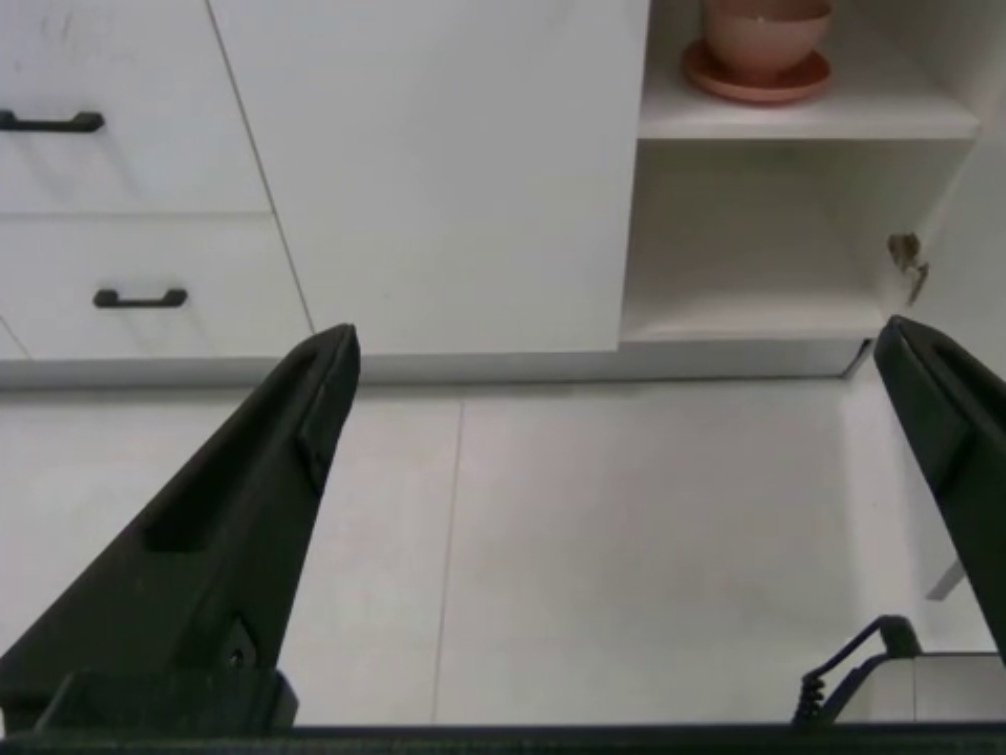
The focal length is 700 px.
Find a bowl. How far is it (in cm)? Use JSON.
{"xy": [766, 32], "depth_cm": 73.6}
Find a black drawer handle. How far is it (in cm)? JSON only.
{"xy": [1, 122], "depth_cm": 65.6}
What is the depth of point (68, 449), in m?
0.912
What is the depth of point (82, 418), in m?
0.948
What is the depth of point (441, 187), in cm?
73.8
